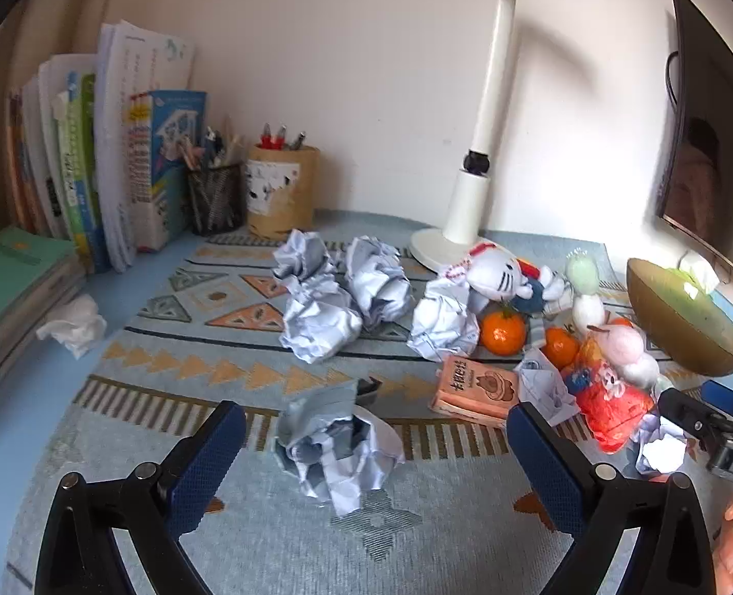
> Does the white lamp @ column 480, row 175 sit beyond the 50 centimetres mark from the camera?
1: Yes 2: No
2
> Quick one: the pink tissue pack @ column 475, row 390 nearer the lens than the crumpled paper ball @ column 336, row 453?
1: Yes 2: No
2
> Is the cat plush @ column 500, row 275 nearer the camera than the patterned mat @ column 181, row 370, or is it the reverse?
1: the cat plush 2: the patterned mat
2
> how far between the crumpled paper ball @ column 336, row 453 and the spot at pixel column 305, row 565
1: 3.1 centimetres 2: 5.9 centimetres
2
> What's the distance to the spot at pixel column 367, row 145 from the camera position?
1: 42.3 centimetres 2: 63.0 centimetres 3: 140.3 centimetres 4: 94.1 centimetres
1
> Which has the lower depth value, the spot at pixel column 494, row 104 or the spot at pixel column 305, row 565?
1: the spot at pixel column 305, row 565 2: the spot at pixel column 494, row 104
1
